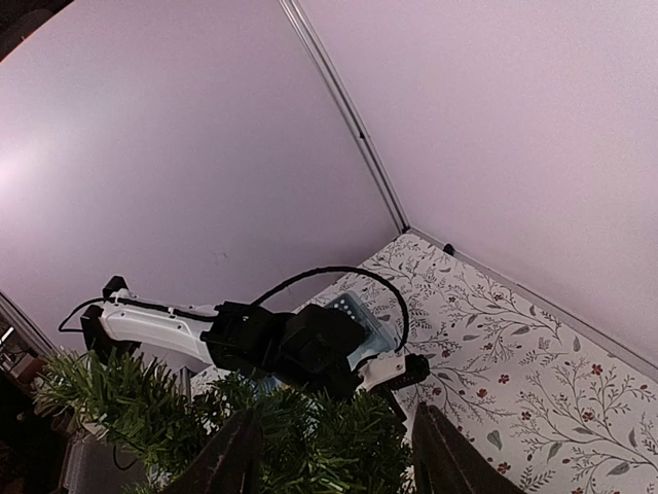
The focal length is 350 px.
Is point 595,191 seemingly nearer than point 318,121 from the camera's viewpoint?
Yes

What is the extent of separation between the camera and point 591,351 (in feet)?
1.335

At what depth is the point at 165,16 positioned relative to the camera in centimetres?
59.6

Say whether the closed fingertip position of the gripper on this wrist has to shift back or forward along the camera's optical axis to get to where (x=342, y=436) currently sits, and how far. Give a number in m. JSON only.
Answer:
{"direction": "forward", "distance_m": 0.097}

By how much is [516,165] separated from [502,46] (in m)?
0.174

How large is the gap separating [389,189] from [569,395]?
67.0 cm

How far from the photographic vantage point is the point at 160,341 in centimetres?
41.1

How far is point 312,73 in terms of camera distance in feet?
2.505

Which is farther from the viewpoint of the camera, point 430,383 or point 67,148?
point 67,148

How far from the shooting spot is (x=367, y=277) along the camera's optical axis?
2.768 feet

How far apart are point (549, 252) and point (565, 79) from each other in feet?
0.922

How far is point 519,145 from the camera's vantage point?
0.418m

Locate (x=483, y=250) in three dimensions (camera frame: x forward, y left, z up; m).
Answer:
(0.669, -0.311, -0.011)

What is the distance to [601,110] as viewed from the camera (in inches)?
10.51

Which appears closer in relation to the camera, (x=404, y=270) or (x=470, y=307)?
(x=470, y=307)

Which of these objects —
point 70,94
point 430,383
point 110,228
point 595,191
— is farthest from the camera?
point 110,228

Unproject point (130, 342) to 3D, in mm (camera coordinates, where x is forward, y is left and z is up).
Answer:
(464, 308, -149)

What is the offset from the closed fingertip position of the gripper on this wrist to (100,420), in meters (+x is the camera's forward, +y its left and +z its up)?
(0.033, 0.110, -0.030)

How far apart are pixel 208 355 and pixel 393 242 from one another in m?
0.617

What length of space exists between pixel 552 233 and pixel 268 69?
0.668 m

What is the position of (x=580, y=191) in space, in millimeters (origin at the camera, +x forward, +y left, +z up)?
(358, -312, 67)

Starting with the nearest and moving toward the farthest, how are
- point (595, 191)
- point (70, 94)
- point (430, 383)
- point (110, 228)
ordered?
point (595, 191) → point (430, 383) → point (70, 94) → point (110, 228)

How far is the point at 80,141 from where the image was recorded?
2.030 feet

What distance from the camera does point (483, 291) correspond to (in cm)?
62.2

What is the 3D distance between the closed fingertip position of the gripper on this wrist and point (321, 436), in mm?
107

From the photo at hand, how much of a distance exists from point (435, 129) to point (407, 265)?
33.9 cm

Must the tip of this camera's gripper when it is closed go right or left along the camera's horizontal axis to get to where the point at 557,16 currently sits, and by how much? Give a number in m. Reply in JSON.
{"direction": "right", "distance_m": 0.224}
